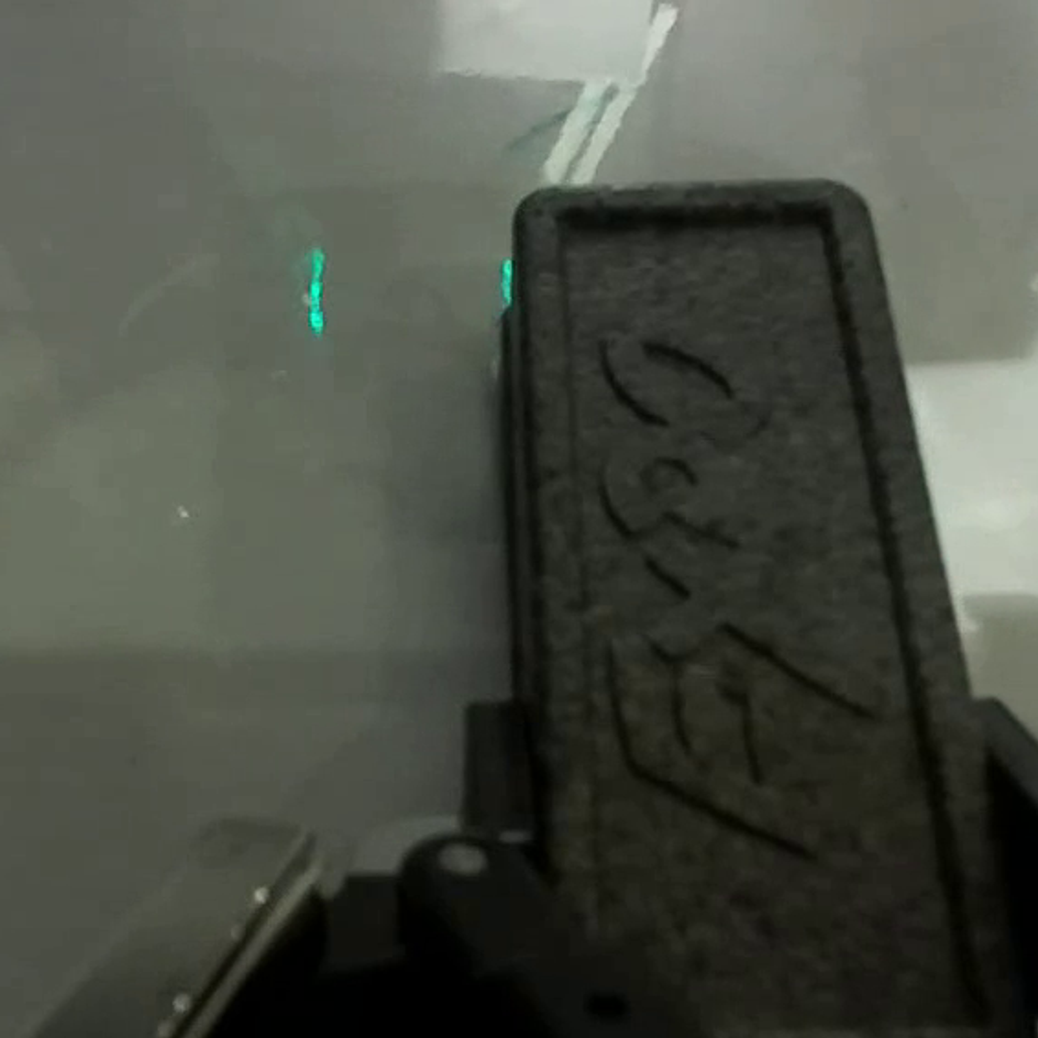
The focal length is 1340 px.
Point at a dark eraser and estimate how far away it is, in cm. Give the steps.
Position in the image: (741, 661)
Edges: (517, 672), (949, 599)
Apparent span = √((949 - 517)² + (672 - 599)²) = 438 px
Real span ≈ 5.0 cm
Distance from the camera = focal length × real span / apparent span = 1340 × 5.0 / 438 = 15.3 cm
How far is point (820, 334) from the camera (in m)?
0.171
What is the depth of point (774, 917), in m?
0.138
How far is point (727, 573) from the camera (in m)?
0.155
